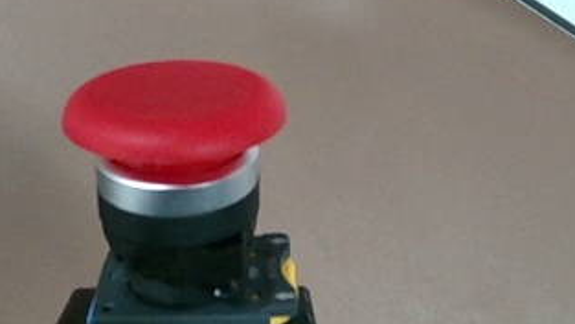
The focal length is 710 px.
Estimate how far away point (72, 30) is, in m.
0.472
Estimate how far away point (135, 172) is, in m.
0.125
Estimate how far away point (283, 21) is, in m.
0.481
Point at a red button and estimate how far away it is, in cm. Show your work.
Pixel: (171, 122)
Edge pixels: (63, 122), (283, 122)
Size in the image = 283 − 63 = 220 px
True size ≈ 4.0 cm
Depth = focal length × true size ÷ size in the image = 710 × 4.0 ÷ 220 = 12.9 cm
